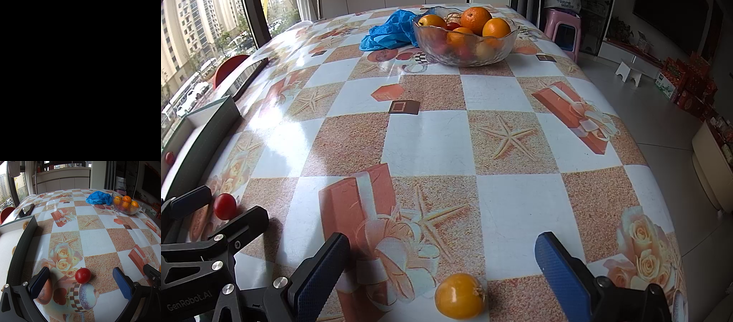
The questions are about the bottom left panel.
Tell me how far it is between the bowl seen at (125, 210) and the blue plastic bag seen at (98, 198). Report lengths in mm. Tell me briefly. Close to 116 millimetres.
Please report the distance between the lens and the phone seen at (24, 211). Report lengths in mm. Tell me briefly. Somewhere near 252 millimetres.
The blue plastic bag seen at (98, 198) is how far from the camera, in mm? Answer in a sentence. I'd say 267 millimetres.
Quick one: the surface at (114, 261) or the small red tomato seen at (83, 277), which is farther out from the camera? Tell me briefly. Farther: the surface at (114, 261)
